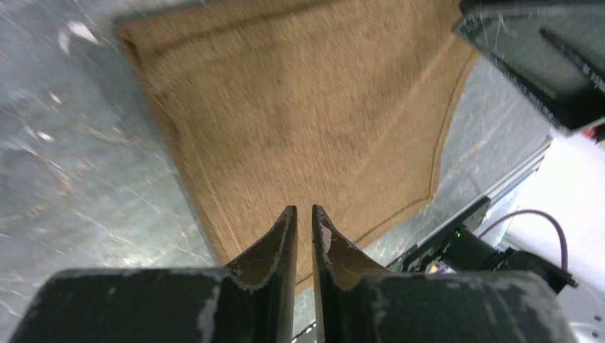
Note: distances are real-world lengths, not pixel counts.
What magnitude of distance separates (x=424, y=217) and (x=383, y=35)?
26.5 centimetres

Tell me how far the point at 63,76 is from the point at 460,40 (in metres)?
0.253

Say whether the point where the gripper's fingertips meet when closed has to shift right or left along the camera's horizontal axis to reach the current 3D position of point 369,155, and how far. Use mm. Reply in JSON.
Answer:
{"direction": "right", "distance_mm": 50}

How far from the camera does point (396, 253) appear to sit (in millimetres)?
394

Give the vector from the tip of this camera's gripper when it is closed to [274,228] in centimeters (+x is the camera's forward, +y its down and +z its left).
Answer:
(-3.9, 0.1, 1.0)

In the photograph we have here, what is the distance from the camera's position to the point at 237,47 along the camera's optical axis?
5.38 inches

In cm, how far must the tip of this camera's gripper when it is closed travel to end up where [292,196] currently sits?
5.8

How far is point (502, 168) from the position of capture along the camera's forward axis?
0.481 meters

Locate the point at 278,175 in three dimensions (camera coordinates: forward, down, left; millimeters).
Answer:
(191, 2, 18)

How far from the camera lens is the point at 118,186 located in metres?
0.143

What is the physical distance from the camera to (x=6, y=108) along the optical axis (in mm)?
107

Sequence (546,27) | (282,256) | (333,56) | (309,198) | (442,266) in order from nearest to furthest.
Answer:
(282,256)
(546,27)
(333,56)
(309,198)
(442,266)

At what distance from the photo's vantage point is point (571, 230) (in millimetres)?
621

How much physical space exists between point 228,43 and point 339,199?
149 millimetres

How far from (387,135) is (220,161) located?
138 mm

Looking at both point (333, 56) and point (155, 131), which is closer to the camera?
point (155, 131)

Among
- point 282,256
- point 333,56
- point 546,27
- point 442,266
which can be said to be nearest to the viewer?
point 282,256

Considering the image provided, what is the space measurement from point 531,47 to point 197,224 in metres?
0.196

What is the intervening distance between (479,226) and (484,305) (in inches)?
23.67

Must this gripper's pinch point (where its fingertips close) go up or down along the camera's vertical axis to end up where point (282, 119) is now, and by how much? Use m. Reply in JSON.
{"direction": "up", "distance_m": 0.048}

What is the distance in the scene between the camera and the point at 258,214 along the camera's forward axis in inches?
7.61

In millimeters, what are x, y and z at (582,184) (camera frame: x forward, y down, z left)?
(569, 21, -513)

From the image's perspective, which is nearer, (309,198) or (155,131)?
(155,131)

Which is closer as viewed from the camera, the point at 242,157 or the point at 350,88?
the point at 242,157

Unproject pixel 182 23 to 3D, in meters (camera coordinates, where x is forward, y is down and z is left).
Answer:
(0.122, -0.060, 0.050)

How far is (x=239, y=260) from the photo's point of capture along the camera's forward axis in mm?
83

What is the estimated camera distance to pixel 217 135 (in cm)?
15.3
